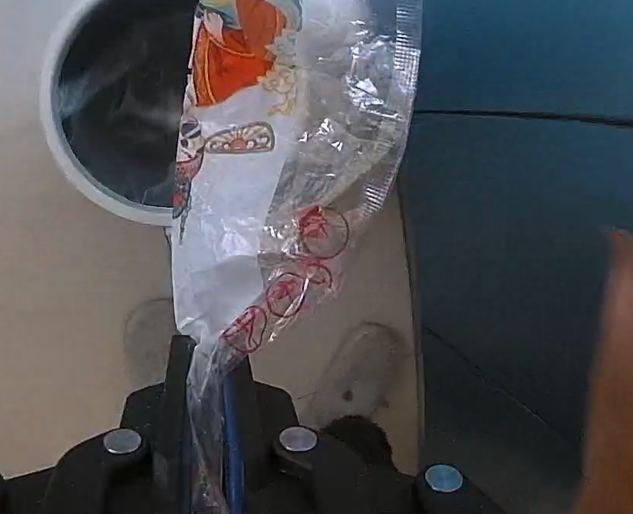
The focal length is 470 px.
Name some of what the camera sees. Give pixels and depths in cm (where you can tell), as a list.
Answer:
- clear plastic wrapper (299, 103)
- round white-rimmed trash bin (114, 118): 51.2 cm

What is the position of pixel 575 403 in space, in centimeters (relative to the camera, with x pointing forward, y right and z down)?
(41.1, 27.4, 15.0)

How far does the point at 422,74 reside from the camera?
511 mm

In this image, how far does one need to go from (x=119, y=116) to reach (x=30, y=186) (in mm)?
214

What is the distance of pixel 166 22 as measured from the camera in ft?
1.444

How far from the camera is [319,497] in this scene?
0.067 m

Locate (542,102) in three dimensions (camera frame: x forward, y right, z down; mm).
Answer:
(355, 202, -124)

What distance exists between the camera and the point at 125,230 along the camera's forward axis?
0.667 meters

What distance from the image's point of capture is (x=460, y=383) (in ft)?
2.171

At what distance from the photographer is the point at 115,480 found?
66mm

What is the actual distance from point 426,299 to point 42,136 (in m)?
0.627

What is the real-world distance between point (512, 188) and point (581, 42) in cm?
17.2

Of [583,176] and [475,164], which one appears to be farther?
[475,164]

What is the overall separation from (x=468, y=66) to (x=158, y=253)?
51.8cm

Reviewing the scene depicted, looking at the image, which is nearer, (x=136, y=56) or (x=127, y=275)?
(x=136, y=56)

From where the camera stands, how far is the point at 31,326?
2.143 feet

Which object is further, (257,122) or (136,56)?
(136,56)

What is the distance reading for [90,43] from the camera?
15.93 inches
